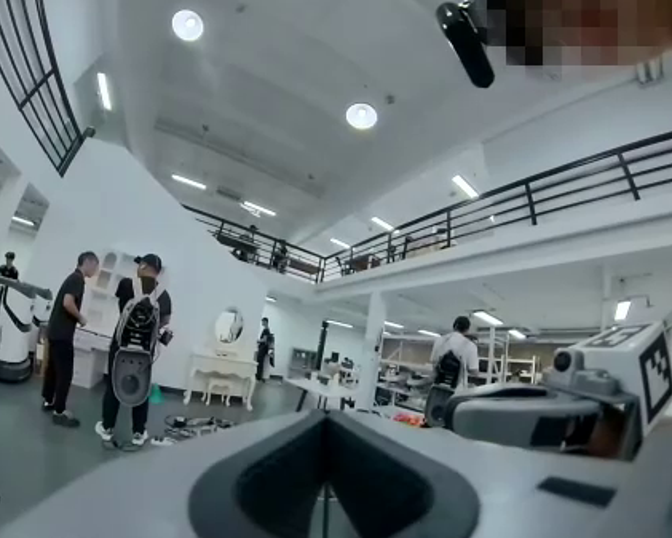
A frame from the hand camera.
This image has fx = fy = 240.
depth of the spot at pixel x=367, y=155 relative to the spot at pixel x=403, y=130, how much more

1.00 metres

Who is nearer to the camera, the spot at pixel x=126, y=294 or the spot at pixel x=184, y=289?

The spot at pixel x=126, y=294

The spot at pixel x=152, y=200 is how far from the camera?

3.20 metres

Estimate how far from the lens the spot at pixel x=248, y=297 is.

3.90 metres

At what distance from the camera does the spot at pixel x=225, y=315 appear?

3.62 metres

